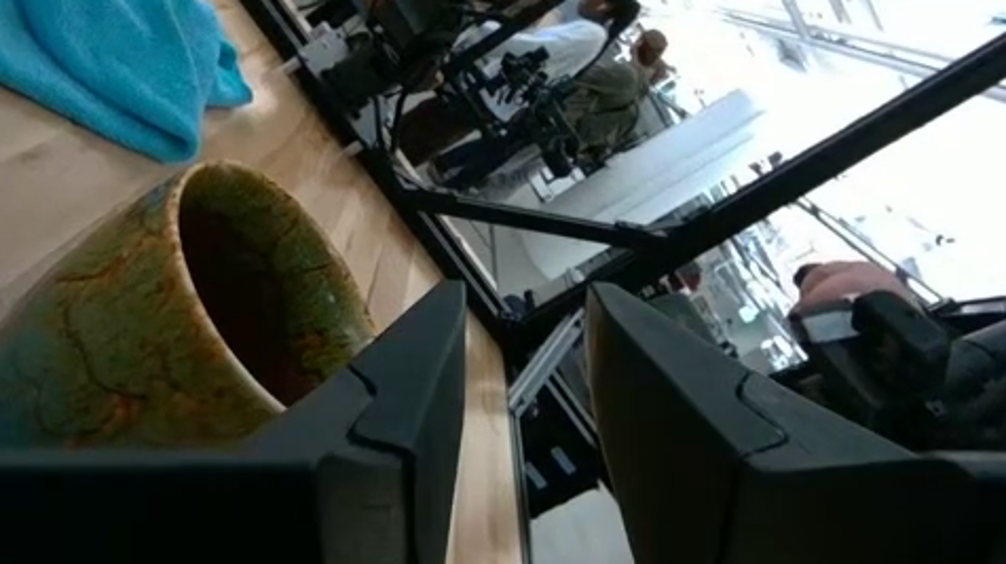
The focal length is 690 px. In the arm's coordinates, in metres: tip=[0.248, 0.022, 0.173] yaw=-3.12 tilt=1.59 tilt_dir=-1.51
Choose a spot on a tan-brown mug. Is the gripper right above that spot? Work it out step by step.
Tan-brown mug: pixel (197, 320)
Spot straight below the gripper: below the image
Error right in the image ≈ -0.020 m
Error up in the image ≈ 0.056 m
Image right, in the arm's axes = (cos(yaw), sin(yaw)) = (cos(-3.12), sin(-3.12)) = (-1.000, -0.022)
Image up, in the arm's axes = (-sin(yaw), cos(yaw)) = (0.022, -1.000)
Move = error right · image right + error up · image up = -0.020 · (-1.000, -0.022) + 0.056 · (0.022, -1.000) = (0.021, -0.056) m
Goal = tip + move = (0.248, 0.022) + (0.021, -0.056) = (0.269, -0.034) m
Distance to move = √(0.021² + (-0.056)²) = 0.060 m
Lined up (within 0.02 m)? 0.060 ≥ 0.02, so no
